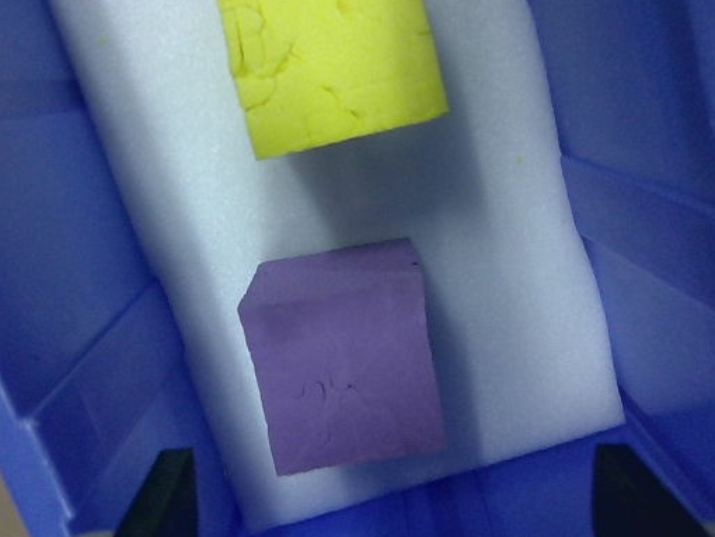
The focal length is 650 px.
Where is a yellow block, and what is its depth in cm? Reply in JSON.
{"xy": [332, 56], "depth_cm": 19.8}
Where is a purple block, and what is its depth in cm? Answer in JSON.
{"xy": [332, 320], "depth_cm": 21.0}
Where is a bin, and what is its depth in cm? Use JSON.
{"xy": [9, 227], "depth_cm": 18.5}
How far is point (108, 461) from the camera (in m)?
0.20
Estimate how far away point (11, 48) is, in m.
0.21
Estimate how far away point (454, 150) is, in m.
0.25
